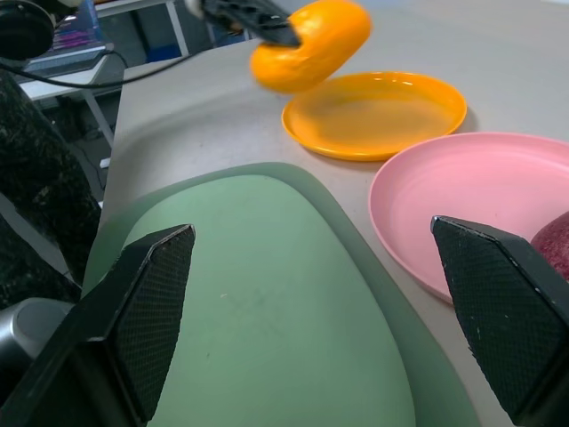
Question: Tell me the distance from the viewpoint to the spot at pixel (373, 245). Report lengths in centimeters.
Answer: 25.3

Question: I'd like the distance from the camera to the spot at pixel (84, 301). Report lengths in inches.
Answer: 2.5

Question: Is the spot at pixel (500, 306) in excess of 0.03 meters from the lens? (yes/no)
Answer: Yes.

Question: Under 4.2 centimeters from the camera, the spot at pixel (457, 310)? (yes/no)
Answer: No.

